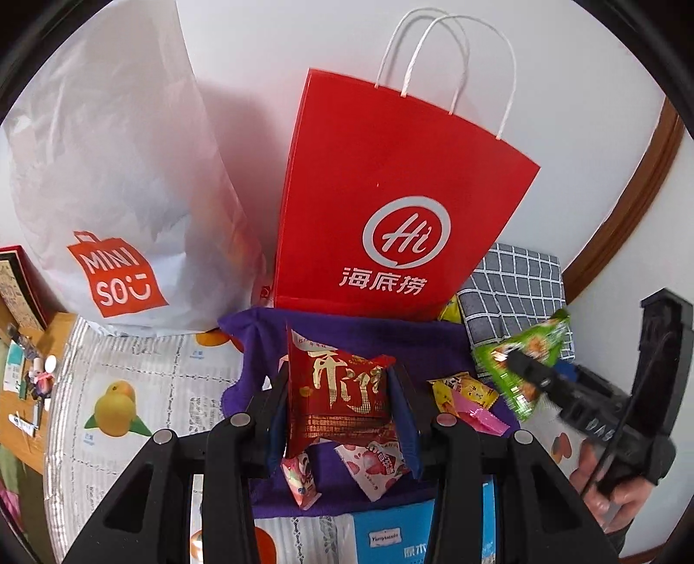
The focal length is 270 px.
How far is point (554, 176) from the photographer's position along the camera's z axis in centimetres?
30.2

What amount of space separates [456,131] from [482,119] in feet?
0.502

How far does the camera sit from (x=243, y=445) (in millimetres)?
68

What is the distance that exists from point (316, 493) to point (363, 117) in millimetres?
305

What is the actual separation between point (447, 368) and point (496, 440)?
0.934ft

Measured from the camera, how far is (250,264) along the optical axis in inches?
10.79

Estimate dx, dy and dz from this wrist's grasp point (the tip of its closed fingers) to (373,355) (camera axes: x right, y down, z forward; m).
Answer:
(0.039, 0.032, 0.190)

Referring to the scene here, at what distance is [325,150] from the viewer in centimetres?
16.4

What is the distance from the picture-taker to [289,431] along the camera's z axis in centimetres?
8.9

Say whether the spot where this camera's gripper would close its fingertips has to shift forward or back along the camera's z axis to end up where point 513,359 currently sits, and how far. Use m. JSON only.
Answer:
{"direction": "forward", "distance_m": 0.032}

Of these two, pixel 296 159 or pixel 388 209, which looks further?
pixel 388 209

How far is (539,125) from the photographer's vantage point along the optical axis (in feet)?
0.766

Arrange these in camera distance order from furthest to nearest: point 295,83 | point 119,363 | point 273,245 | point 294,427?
point 273,245 → point 119,363 → point 295,83 → point 294,427

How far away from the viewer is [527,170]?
0.612 feet

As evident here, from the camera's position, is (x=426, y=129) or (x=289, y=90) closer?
(x=426, y=129)

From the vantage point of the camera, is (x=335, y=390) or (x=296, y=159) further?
(x=296, y=159)

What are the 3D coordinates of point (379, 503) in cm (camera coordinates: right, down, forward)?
(3.4, 18.2, 18.7)

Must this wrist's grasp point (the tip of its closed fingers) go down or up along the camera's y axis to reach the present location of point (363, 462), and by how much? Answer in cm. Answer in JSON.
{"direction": "down", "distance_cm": 12.1}

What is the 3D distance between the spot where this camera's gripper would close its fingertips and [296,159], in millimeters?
143

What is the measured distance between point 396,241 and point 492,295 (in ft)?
0.771

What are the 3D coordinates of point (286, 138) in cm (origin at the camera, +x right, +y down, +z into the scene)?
(-6.0, -17.5, 24.3)

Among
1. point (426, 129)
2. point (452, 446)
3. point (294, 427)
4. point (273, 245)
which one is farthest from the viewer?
point (273, 245)

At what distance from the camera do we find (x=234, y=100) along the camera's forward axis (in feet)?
0.648

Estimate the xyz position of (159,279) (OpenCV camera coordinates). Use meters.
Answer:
(-0.151, -0.018, 0.185)

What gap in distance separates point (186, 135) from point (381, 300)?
256 millimetres

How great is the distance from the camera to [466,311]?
34.2 centimetres

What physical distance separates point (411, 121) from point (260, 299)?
0.252 metres
